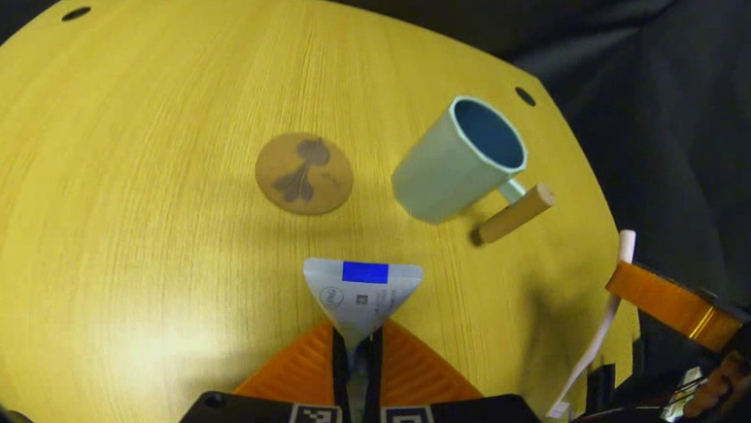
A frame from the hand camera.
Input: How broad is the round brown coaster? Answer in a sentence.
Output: That'd be about 7.9cm.
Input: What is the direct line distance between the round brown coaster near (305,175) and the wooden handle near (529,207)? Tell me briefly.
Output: Looks like 17.3cm.
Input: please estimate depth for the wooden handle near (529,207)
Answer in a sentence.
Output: The wooden handle near (529,207) sits about 20.2cm away.
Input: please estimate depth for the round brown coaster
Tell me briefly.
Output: Maybe 24.3cm.
